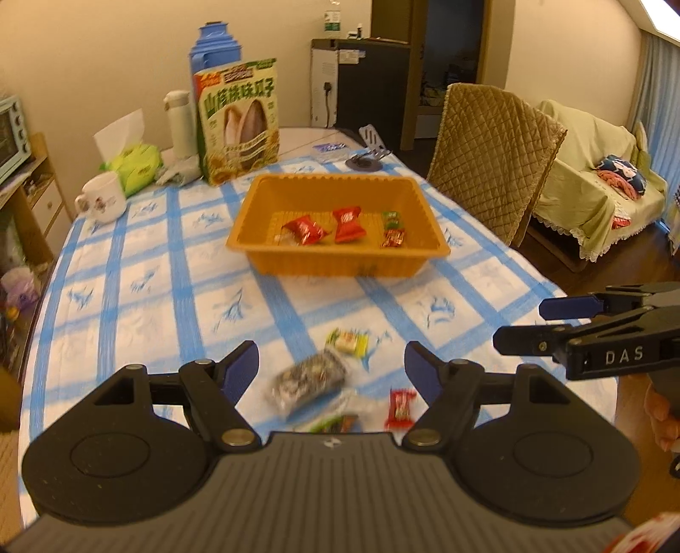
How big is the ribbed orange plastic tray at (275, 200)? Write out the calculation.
Actual size ~ 27.2 cm
Edges: (234, 224), (438, 226)
Apparent size = sqrt((438 - 234)**2 + (226 - 224)**2) = 204 px
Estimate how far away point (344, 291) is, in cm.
40.3
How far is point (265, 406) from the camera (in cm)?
28.2
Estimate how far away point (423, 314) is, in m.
0.376
